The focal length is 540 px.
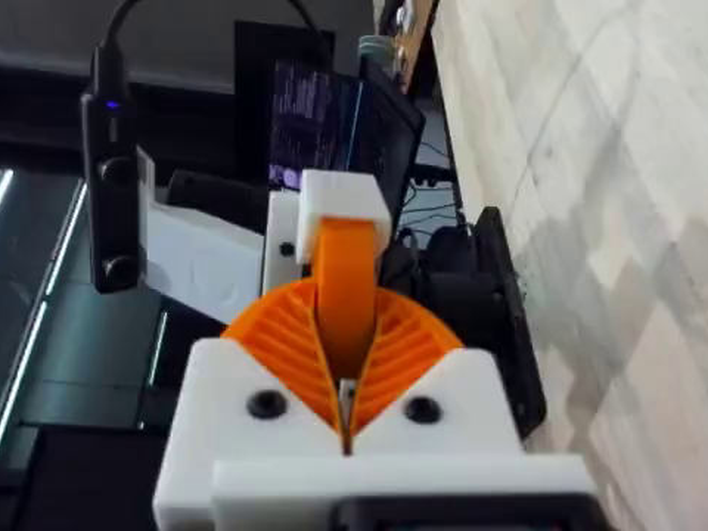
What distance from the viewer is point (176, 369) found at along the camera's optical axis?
2.884 metres

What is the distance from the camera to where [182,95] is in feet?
11.121

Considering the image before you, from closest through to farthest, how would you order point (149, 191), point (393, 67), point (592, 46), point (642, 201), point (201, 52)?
point (642, 201)
point (149, 191)
point (592, 46)
point (393, 67)
point (201, 52)

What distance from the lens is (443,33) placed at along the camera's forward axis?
0.742 metres

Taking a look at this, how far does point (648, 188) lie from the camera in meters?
0.291

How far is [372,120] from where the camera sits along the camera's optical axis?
3.422ft

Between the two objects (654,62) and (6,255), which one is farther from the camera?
(6,255)

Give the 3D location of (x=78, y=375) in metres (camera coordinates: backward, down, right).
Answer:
(-2.720, 0.564, -1.412)

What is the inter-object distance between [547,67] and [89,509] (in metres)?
1.714

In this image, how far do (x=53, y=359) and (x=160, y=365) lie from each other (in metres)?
0.526

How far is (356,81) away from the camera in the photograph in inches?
42.23

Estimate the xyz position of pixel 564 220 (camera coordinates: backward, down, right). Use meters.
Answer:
(-0.373, -0.031, 0.143)

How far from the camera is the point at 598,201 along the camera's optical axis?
335 millimetres

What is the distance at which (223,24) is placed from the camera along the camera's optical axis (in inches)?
122.81

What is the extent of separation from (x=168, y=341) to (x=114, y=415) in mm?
473

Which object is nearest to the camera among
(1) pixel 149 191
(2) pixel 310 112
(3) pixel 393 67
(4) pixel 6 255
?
(1) pixel 149 191

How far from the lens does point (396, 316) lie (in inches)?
6.79

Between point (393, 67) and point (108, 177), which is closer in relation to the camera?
point (108, 177)

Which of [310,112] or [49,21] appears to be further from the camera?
[49,21]

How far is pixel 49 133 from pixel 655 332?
345.0 cm

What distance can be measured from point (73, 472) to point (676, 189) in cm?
181.5

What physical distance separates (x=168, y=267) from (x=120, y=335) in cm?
285.6

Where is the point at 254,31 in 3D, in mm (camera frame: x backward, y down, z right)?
(-1792, -788, -336)
